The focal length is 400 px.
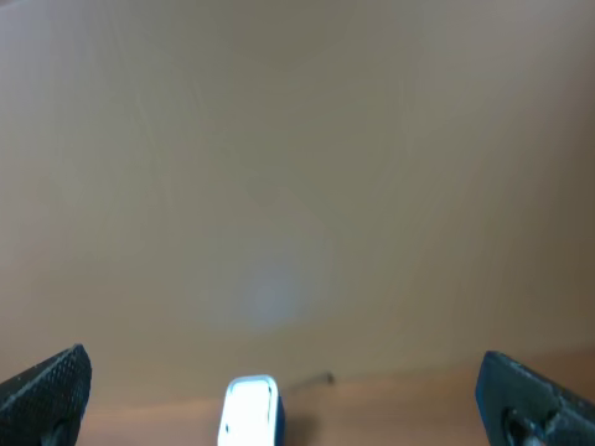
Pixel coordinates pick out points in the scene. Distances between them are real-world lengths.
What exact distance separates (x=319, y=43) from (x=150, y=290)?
0.501 meters

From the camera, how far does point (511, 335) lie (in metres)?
0.672

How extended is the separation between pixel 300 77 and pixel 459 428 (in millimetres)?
558

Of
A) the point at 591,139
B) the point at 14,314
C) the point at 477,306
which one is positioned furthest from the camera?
the point at 14,314

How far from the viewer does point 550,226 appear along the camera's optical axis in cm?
59.8

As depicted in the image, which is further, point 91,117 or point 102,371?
point 102,371

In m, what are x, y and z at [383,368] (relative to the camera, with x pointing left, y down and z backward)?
(-0.153, 0.260, -0.723)

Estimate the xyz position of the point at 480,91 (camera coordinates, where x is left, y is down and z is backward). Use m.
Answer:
(-0.241, -0.175, -0.537)

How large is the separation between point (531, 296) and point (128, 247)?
668 millimetres

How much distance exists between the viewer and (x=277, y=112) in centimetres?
57.6

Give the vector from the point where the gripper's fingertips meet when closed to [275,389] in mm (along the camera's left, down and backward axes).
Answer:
(32, 235, -553)

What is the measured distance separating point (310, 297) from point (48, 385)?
62.1 centimetres

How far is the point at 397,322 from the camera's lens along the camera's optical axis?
68.5cm

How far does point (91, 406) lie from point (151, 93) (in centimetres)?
68.9

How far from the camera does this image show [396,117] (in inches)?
22.10

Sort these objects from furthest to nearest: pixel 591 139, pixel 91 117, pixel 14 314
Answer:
pixel 14 314
pixel 91 117
pixel 591 139

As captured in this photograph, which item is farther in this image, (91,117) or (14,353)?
(14,353)

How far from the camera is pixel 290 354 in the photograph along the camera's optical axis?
0.736 m

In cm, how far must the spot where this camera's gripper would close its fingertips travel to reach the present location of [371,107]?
51.5

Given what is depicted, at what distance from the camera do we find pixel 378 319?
68.6 cm

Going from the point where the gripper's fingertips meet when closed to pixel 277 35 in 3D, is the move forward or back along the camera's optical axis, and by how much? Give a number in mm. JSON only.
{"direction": "forward", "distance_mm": 441}

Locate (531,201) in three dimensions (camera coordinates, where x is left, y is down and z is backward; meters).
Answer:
(-0.335, -0.031, -0.586)

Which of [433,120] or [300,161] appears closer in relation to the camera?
[433,120]

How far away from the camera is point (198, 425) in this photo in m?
0.734

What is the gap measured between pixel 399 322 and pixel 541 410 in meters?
0.638

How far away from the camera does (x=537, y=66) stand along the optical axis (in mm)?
520

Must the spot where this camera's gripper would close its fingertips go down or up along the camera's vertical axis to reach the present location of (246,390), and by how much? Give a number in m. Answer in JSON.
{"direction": "down", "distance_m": 0.241}
